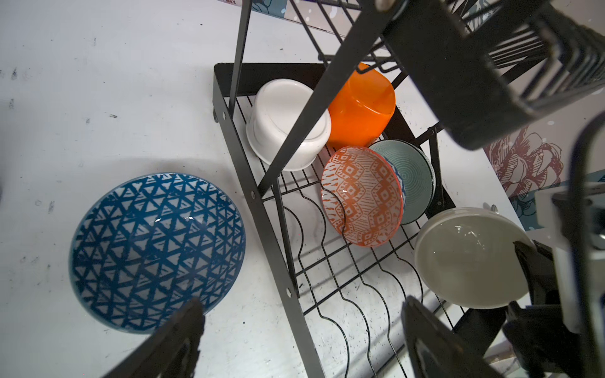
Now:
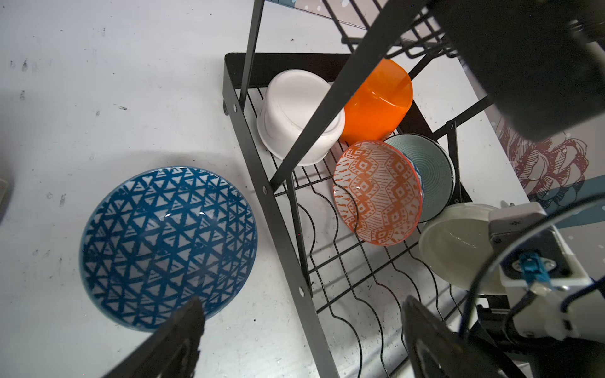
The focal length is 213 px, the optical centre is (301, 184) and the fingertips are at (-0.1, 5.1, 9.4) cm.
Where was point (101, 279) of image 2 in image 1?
[90, 283]
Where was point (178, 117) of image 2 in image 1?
[168, 125]
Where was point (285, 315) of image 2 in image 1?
[274, 317]
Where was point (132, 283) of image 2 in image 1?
[121, 287]
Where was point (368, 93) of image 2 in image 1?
[353, 101]
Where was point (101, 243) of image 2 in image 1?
[91, 248]
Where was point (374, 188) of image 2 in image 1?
[361, 192]
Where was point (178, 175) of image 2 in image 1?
[168, 181]
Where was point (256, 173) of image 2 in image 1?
[245, 178]
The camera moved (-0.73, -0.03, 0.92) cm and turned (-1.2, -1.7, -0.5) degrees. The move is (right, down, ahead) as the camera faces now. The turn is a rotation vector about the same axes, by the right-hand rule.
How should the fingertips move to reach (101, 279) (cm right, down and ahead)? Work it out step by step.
Same point in image 1: (90, 283)
Lens distortion: small
Corrected for the turn = (90, 283) rotated by (1.2, 1.7, 0.5) degrees = (103, 273)
Shift in y = 273 - 279 = -6 px, too small to triangulate
Estimated depth ≈ 13.9 cm
Right of the camera ≈ -13.1 cm
Down from the camera ≈ 5.8 cm
From the fingertips = (right, down, depth) - fingertips = (-13.1, 5.8, 13.9) - (-0.1, 5.1, 9.4) = (-13.0, 0.7, 4.5) cm
Between the fingers? no
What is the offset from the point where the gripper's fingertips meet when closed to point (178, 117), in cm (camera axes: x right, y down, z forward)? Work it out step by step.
Same point in image 1: (168, 125)
Lens distortion: small
Corrected for the turn = (168, 125) rotated by (1.2, 1.7, 0.5) degrees = (176, 120)
Shift in y = 120 - 117 = 3 px, too small to triangulate
Estimated depth ≈ 26.8 cm
Right of the camera ≈ -15.5 cm
Down from the camera ≈ -7.9 cm
From the fingertips = (right, down, depth) - fingertips = (-15.5, -7.9, 26.8) - (-0.1, 5.1, 9.4) = (-15.4, -13.0, 17.4) cm
Between the fingers? no
